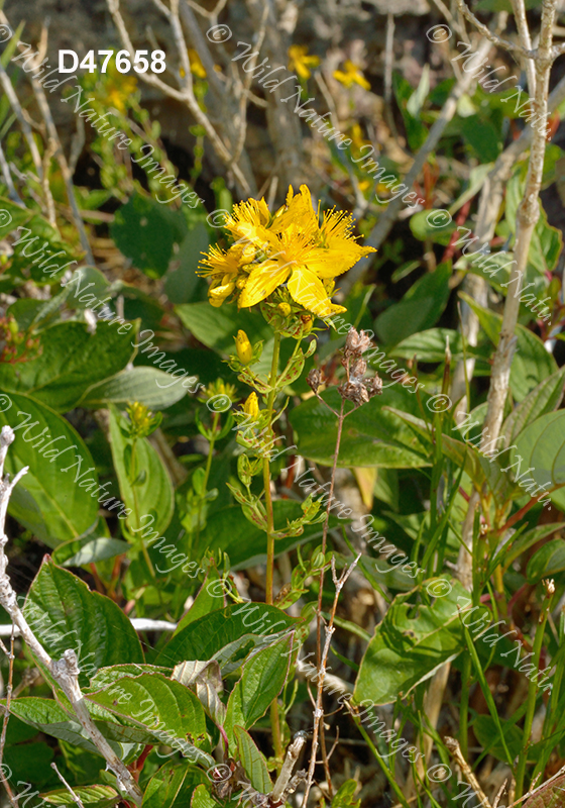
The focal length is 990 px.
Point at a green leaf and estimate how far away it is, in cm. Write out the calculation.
Position in the image: (227, 635)
Edges: (155, 660), (299, 620)
Apparent size = sqrt((299 - 155)**2 + (660 - 620)**2) = 149 px
Physical size ~ 4.6 cm
Distance = focal length * physical size / apparent size = 990 * 4.6 / 149 = 30.6 cm
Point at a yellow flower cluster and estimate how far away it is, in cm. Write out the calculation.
Position in the image: (283, 254)
Edges: (200, 272), (371, 247)
Apparent size = sqrt((371 - 200)**2 + (272 - 247)**2) = 173 px
Physical size ~ 5.1 cm
Distance = focal length * physical size / apparent size = 990 * 5.1 / 173 = 29.2 cm
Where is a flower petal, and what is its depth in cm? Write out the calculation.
Position in the image: (262, 282)
Edges: (238, 304), (287, 265)
Apparent size = sqrt((287 - 238)**2 + (304 - 265)**2) = 63 px
Physical size ~ 1.8 cm
Distance = focal length * physical size / apparent size = 990 * 1.8 / 63 = 28.3 cm
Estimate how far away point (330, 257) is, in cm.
29.7
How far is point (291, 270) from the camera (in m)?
0.28
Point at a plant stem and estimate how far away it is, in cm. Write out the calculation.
Position in the image: (269, 534)
Edges: (275, 331), (281, 762)
Apparent size = sqrt((281 - 275)**2 + (762 - 331)**2) = 431 px
Physical size ~ 13.6 cm
Distance = focal length * physical size / apparent size = 990 * 13.6 / 431 = 31.2 cm
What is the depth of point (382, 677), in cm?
32.9
